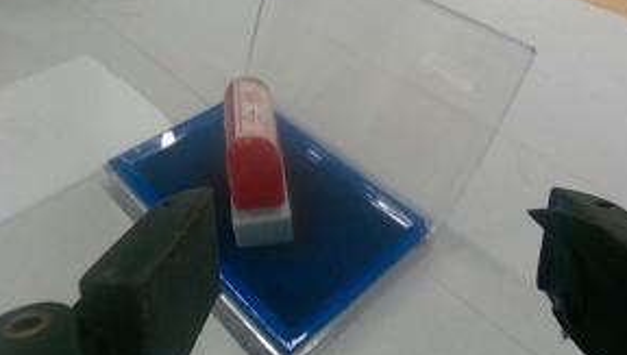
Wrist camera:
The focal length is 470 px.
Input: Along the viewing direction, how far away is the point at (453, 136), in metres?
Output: Approximately 0.228 metres.
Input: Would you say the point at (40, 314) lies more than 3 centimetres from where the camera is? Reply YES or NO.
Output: YES.
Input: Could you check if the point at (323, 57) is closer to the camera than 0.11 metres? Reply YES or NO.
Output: NO.
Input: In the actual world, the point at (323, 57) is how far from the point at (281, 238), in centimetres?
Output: Approximately 10.3 centimetres.
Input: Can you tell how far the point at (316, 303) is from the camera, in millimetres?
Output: Approximately 180 millimetres.
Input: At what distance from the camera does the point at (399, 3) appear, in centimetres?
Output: Approximately 20.8 centimetres.
